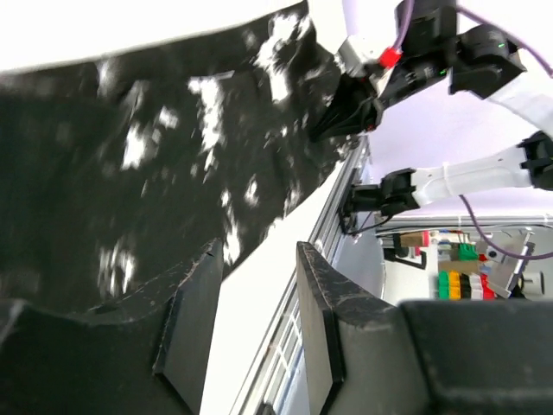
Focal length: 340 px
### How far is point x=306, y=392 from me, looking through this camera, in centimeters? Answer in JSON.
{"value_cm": 50.7}

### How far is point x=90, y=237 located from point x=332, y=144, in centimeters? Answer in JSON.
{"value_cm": 48.8}

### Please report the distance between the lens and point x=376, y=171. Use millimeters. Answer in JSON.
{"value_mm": 1050}

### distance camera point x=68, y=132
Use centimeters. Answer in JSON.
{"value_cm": 17.2}

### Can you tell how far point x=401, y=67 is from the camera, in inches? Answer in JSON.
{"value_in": 18.1}

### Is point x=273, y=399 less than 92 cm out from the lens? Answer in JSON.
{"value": true}

